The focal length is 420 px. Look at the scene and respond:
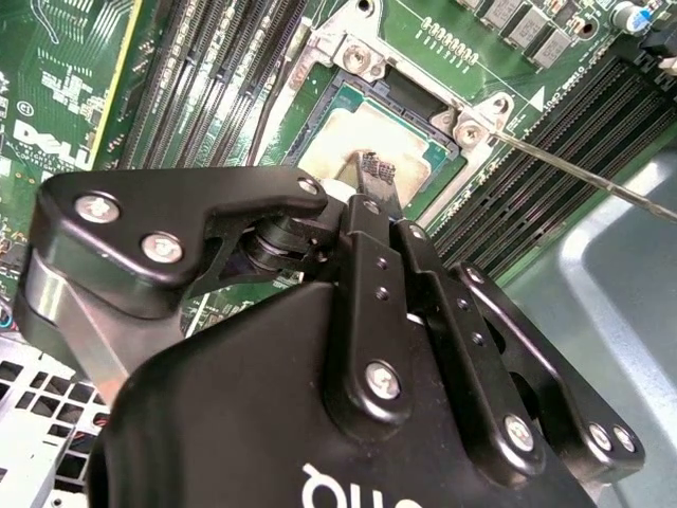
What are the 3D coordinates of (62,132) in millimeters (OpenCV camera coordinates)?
(-99, -44, 151)

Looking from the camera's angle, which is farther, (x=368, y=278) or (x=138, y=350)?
(x=368, y=278)

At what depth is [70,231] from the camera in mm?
66

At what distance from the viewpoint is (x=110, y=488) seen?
2.02 inches

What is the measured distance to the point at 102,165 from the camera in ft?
0.44

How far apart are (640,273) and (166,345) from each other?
0.16 meters

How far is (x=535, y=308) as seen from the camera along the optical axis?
0.585 feet

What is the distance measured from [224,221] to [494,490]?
0.239 feet

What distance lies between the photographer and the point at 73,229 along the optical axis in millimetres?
66

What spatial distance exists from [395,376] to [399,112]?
99mm

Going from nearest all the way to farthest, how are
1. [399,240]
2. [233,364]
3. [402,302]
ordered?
[233,364]
[402,302]
[399,240]

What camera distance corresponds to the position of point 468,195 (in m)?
0.17

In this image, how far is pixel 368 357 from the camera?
71 millimetres

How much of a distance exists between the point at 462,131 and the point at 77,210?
120 mm

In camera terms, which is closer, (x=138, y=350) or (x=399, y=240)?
(x=138, y=350)

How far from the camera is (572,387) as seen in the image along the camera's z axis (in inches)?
3.91

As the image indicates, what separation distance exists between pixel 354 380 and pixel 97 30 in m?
0.14

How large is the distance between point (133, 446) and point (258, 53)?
0.393ft

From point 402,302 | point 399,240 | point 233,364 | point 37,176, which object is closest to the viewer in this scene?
point 233,364

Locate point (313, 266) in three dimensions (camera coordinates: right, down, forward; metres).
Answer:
(-0.007, 0.004, 0.123)

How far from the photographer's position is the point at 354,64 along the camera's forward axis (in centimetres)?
13.1

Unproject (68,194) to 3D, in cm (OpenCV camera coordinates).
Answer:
(-4.5, -1.0, 7.0)

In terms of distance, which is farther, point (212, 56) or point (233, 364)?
point (212, 56)
